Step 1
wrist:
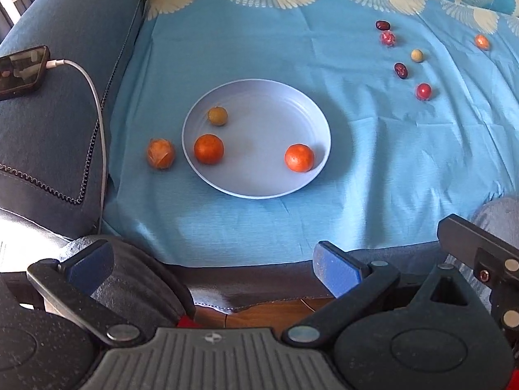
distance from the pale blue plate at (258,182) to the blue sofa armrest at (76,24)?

35.2 centimeters

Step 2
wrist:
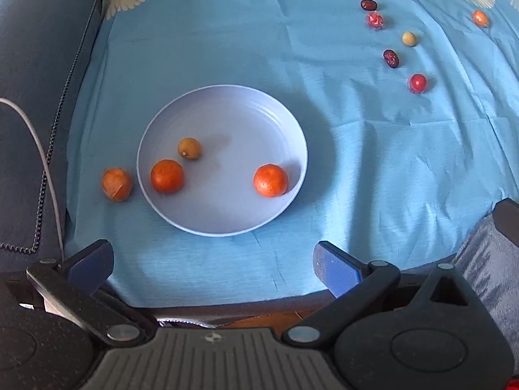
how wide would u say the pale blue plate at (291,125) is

19.7 centimeters

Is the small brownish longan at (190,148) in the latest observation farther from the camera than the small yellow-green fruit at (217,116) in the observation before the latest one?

no

